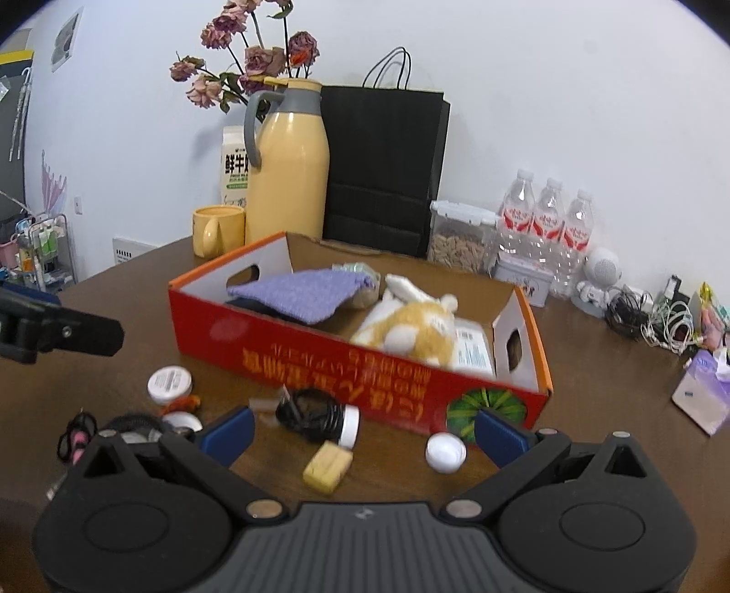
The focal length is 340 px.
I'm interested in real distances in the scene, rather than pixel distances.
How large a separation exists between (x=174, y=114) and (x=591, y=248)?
117.2 cm

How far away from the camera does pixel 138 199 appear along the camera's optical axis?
3.090ft

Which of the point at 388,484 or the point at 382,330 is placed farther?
the point at 382,330

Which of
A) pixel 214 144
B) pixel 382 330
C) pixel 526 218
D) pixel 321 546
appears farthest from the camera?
pixel 214 144

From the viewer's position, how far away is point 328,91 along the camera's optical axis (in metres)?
0.534

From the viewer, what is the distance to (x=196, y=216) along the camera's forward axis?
49.9cm

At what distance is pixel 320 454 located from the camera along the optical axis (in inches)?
8.49

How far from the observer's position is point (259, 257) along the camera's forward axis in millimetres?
402

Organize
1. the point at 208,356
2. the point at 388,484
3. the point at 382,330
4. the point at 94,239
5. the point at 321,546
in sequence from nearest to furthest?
the point at 321,546, the point at 388,484, the point at 382,330, the point at 208,356, the point at 94,239

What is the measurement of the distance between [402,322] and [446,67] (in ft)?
2.007

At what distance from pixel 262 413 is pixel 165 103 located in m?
1.071

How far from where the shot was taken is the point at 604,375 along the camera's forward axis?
0.375 m

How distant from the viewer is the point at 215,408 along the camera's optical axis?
24.9 centimetres

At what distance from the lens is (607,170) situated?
0.494 m

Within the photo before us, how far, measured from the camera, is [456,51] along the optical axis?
19.43 inches

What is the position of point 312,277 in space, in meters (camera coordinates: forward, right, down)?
(0.357, -0.057, -0.056)

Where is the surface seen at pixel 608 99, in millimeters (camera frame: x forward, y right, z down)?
(423, 481, -457)

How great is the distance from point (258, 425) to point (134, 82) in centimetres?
129.0

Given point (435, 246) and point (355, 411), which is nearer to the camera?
point (355, 411)

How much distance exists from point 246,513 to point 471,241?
55.7 centimetres

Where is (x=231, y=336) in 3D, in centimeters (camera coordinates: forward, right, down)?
(26.5, -11.1, 0.6)

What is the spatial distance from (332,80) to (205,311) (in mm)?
639

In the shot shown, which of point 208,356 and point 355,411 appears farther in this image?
point 208,356
